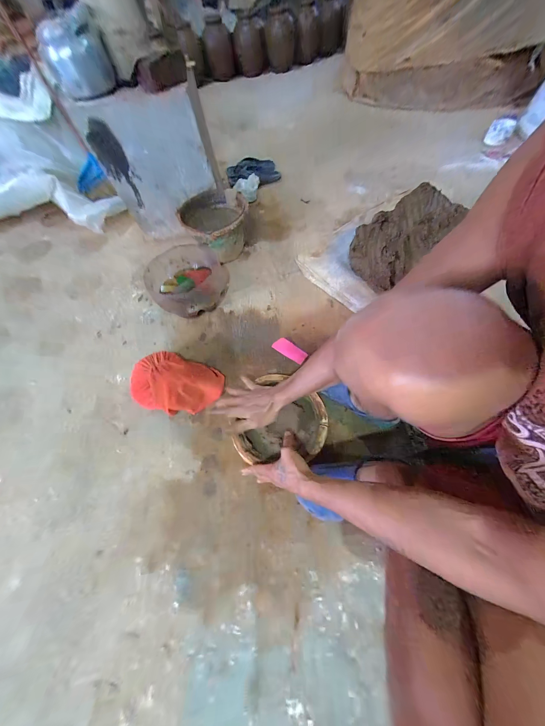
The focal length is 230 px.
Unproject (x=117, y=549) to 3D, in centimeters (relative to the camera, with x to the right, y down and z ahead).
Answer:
(-33.3, 40.1, 49.8)

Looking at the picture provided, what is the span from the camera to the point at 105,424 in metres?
0.63

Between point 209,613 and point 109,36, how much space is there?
148.9 cm

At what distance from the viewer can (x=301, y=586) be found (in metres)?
0.46

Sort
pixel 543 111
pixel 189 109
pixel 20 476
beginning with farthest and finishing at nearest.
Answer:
pixel 543 111 > pixel 189 109 > pixel 20 476

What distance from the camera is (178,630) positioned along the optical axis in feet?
1.43

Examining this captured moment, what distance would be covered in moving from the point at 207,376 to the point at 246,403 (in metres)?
0.19

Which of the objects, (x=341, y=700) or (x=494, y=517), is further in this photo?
(x=341, y=700)

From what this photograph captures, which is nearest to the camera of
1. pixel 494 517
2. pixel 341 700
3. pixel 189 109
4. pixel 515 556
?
pixel 515 556

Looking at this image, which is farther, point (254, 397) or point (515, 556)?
point (254, 397)

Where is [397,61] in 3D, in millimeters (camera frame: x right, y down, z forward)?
(754, -1827, 1397)

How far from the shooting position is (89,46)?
0.61m

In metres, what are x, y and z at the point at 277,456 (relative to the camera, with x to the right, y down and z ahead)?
(0.011, 0.209, 0.518)

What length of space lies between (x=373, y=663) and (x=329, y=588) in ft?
0.39

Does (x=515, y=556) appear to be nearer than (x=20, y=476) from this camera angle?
Yes

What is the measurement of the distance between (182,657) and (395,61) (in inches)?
106.55

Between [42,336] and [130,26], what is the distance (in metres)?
0.92

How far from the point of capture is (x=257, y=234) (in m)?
0.95

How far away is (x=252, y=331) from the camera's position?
29.33 inches

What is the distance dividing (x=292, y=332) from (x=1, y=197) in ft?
4.48

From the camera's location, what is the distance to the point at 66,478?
1.853 ft

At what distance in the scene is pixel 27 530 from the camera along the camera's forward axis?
0.52 m

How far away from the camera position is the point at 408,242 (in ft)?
2.36
